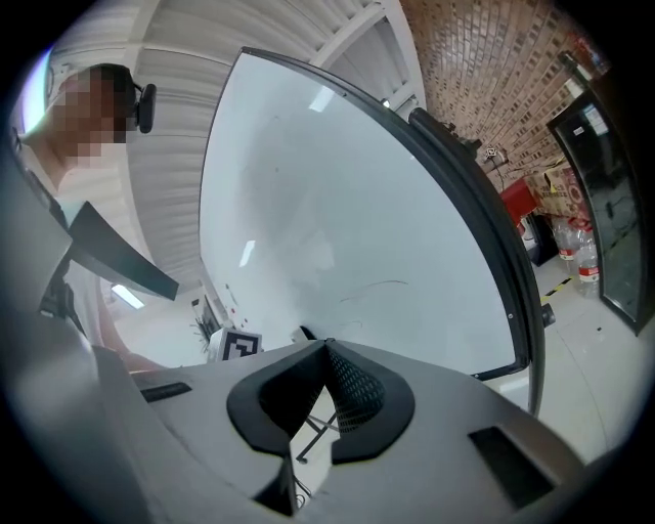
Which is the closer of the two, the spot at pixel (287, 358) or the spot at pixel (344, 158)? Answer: spot at pixel (287, 358)
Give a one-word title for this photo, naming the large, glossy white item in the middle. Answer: Whiteboard
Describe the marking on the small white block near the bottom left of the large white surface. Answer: black-and-white square marker pattern
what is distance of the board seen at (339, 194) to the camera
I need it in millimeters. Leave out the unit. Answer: 202
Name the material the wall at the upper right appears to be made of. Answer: brick
